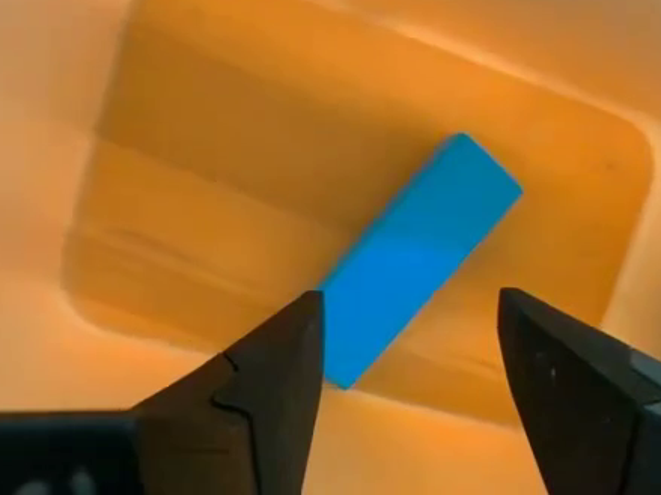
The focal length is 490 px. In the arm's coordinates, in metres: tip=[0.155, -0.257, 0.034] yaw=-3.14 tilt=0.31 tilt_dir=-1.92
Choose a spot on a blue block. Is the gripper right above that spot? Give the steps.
Blue block: at (414, 255)
Where the gripper would land: (397, 283)
Gap right in the image ~ 0.004 m
Gap up in the image ~ 0.008 m
Image right, in the arm's axes = (cos(yaw), sin(yaw)) = (cos(-3.14), sin(-3.14)) = (-1.000, -0.002)
Image up, in the arm's axes = (-sin(yaw), cos(yaw)) = (0.002, -1.000)
Move = gap right * image right + gap up * image up = 0.004 * (-1.000, -0.002) + 0.008 * (0.002, -1.000) = (-0.004, -0.008) m
New position = tip + move = (0.155, -0.257) + (-0.004, -0.008) = (0.151, -0.265) m
Length of the move = sqrt((-0.004)**2 + (-0.008)**2) = 0.009 m
Lined up (within 0.02 m)? 0.009 < 0.02, so yes
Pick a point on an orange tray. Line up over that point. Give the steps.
Orange tray: at (181, 133)
Where the gripper would land: (397, 283)
Gap right in the image ~ -0.062 m
Gap up in the image ~ 0.042 m
Image right, in the arm's axes = (cos(yaw), sin(yaw)) = (cos(-3.14), sin(-3.14)) = (-1.000, -0.002)
Image up, in the arm's axes = (-sin(yaw), cos(yaw)) = (0.002, -1.000)
Move = gap right * image right + gap up * image up = -0.062 * (-1.000, -0.002) + 0.042 * (0.002, -1.000) = (0.062, -0.042) m
New position = tip + move = (0.155, -0.257) + (0.062, -0.042) = (0.217, -0.299) m
Length of the move = sqrt(0.062**2 + (-0.042)**2) = 0.075 m
Lined up already (within 0.02 m)? 0.075 >= 0.02, so no
